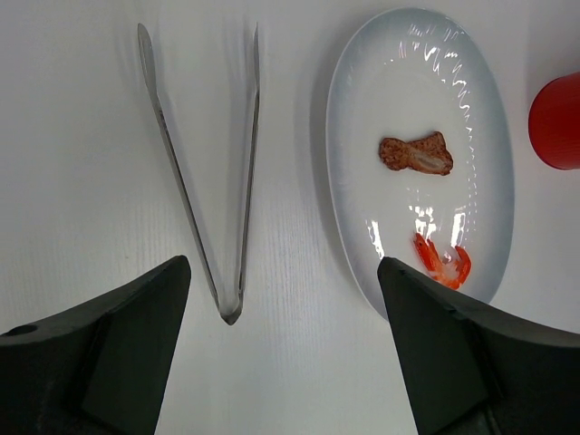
**Would a 10 cm advance of the TCP along its approach vector fall short of the white oval plate at (362, 109)?**
Yes.

**Quick one: depth of the red lunch box at (557, 122)? I need it in centimeters. Just the number.**
36.2

**How far are you from the orange shrimp at (441, 263)? Measure from the fingertips. I need it in centimeters. Just the number.**
27.5

**distance left right from fingers to the red lunch box at (557, 122)? I need it in centimeters.**
right by 27.6

**How much do the fingers need to go left or right to get in line with the white oval plate at (362, 109)? I need it in centimeters.**
right by 7.1

